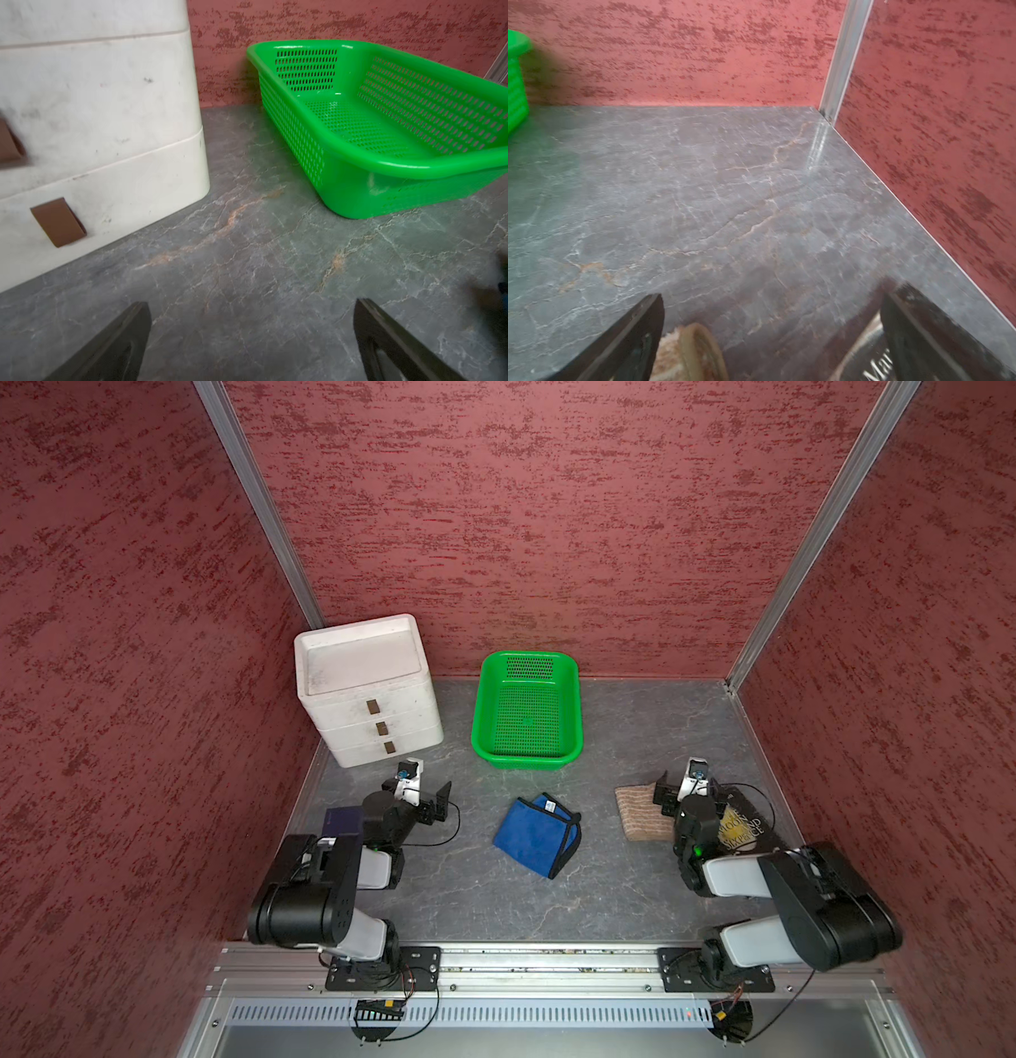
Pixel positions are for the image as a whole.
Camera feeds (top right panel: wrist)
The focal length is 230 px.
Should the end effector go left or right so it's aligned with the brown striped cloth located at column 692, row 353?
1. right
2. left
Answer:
2
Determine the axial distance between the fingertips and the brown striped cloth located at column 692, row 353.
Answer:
1.2 cm
